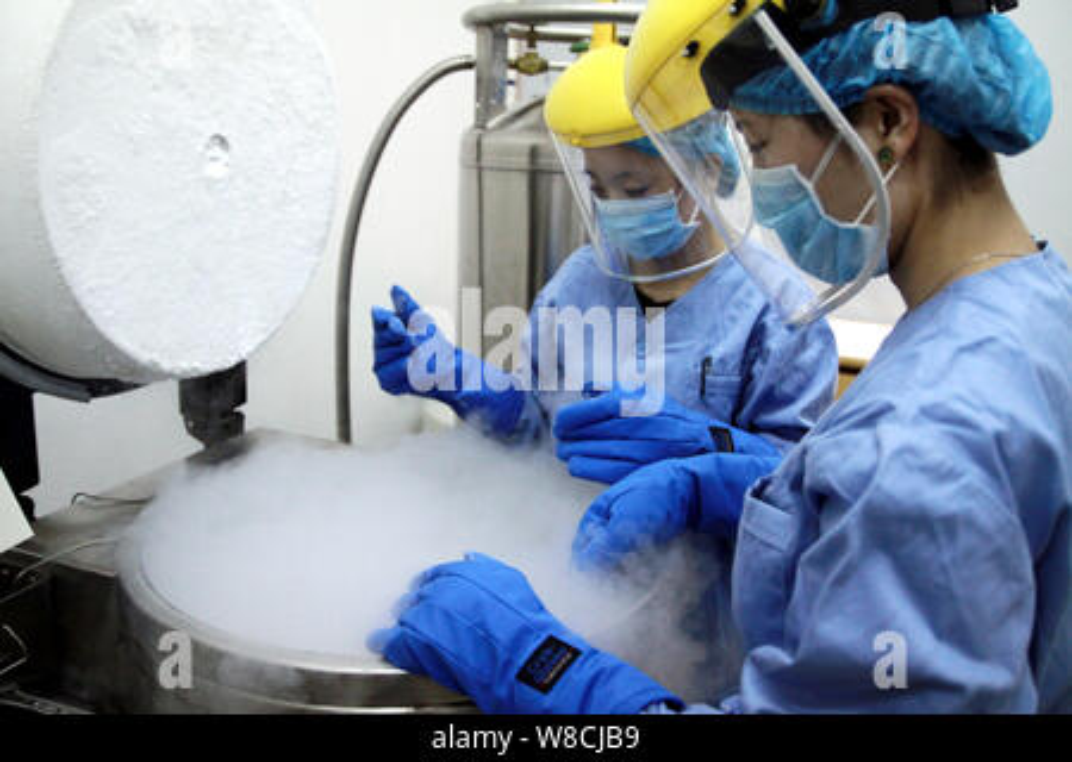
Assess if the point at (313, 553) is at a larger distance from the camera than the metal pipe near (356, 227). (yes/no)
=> No.
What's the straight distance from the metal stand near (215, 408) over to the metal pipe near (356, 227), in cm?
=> Approx. 76.5 cm.
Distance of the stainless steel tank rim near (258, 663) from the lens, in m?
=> Approx. 1.358 m.
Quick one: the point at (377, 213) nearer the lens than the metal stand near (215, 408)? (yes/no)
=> No.
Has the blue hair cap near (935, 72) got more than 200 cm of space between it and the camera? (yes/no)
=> No.
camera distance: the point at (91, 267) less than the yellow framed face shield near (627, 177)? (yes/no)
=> Yes.
